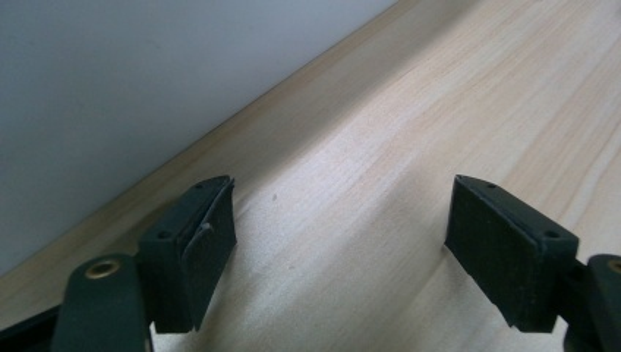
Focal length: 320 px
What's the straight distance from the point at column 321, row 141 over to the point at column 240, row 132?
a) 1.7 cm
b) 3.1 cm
b
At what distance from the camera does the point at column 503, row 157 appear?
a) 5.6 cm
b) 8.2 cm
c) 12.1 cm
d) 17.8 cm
c
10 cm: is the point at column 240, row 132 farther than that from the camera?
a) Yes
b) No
a
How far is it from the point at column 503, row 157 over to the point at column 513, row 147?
0.7 cm
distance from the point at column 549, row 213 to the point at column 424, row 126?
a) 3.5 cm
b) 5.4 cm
b
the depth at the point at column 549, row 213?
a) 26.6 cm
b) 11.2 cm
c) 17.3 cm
b
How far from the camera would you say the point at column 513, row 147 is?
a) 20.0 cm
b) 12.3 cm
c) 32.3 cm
b
